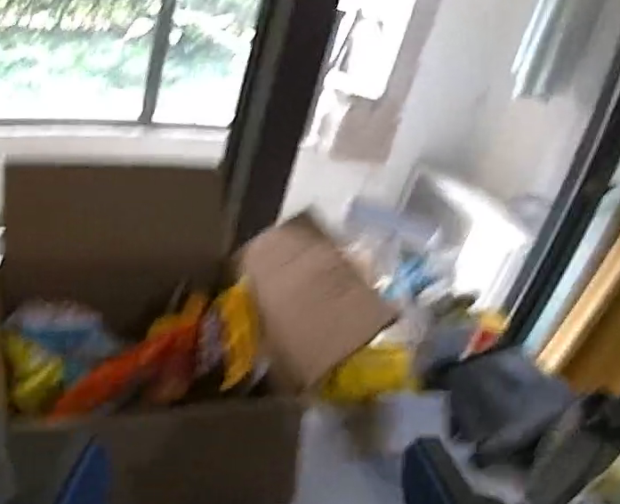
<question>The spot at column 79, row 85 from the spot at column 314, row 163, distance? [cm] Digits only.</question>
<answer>109.6</answer>
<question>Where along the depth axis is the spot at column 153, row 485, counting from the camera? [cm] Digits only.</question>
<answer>41.3</answer>
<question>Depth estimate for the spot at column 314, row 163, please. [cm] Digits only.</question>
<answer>248.3</answer>
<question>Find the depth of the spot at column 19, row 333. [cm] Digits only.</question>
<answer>50.4</answer>
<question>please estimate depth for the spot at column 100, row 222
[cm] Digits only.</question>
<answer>58.9</answer>
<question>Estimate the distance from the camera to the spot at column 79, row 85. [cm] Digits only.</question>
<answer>184.5</answer>
